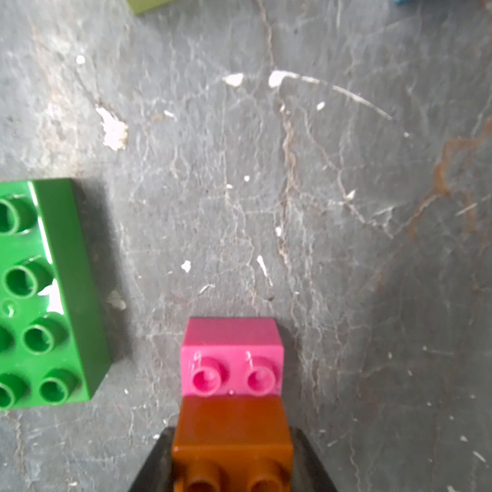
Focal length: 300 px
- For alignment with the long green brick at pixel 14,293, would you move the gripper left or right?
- left
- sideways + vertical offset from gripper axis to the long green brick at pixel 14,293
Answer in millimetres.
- 60 mm left, then 47 mm up
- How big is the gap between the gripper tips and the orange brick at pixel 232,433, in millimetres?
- around 15 mm
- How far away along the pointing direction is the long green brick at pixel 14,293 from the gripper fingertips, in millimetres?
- around 6 mm
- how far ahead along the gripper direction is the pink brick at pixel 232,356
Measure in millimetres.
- around 9 mm
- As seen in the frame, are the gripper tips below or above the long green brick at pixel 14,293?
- below
